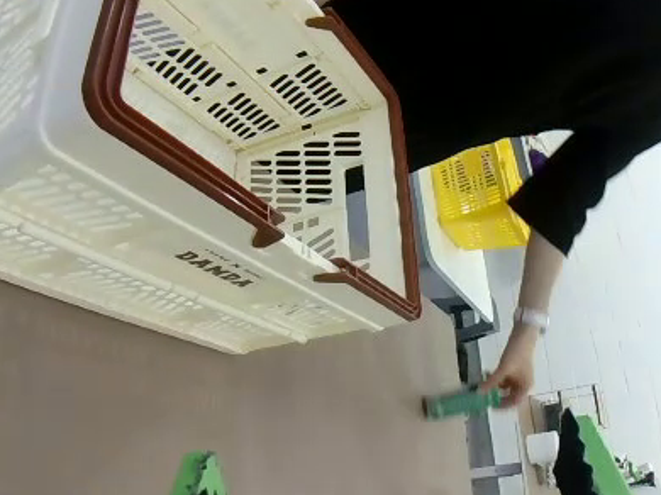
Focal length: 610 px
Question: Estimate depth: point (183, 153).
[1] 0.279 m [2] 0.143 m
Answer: 1

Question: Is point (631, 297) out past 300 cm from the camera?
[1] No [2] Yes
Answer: 2

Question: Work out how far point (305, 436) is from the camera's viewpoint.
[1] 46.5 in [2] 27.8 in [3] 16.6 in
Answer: 2

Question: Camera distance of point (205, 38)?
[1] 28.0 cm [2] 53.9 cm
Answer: 2

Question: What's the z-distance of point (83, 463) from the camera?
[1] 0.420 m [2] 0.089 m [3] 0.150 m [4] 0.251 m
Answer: 1

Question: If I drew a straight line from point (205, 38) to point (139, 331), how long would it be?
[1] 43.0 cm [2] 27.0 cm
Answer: 2

